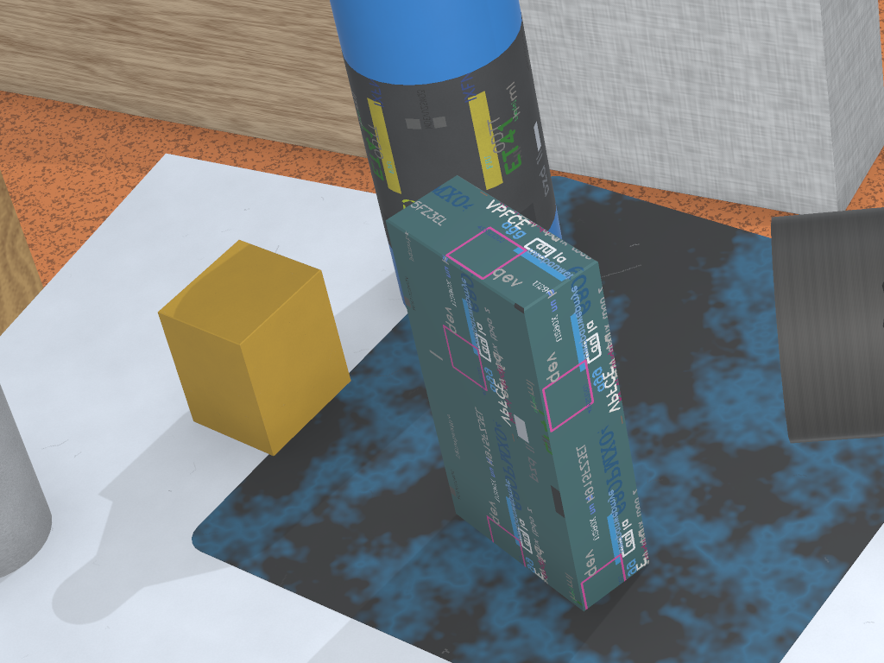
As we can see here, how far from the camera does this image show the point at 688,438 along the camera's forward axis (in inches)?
44.71

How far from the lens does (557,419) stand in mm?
993

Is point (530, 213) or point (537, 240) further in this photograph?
point (530, 213)

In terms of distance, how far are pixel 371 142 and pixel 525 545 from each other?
220mm

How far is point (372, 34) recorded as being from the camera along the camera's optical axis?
3.643 feet

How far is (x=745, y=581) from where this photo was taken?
106.1cm

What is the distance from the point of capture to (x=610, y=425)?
3.337 ft

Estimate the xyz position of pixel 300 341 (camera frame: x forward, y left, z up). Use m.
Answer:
(1.166, 0.068, -0.005)

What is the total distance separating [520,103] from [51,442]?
0.294 meters

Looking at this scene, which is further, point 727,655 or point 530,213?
point 530,213

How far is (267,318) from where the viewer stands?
114.0 cm

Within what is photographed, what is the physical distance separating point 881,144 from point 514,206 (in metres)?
1.613

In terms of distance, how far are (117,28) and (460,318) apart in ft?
6.612

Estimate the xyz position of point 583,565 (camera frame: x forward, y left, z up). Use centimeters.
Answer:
(104.8, -6.2, -10.2)

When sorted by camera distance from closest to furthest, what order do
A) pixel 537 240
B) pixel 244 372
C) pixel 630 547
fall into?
pixel 537 240, pixel 630 547, pixel 244 372

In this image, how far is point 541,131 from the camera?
1.188 meters

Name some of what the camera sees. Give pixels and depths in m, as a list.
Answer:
- block (255,346): 1.139 m

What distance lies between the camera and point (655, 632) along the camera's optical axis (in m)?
1.048
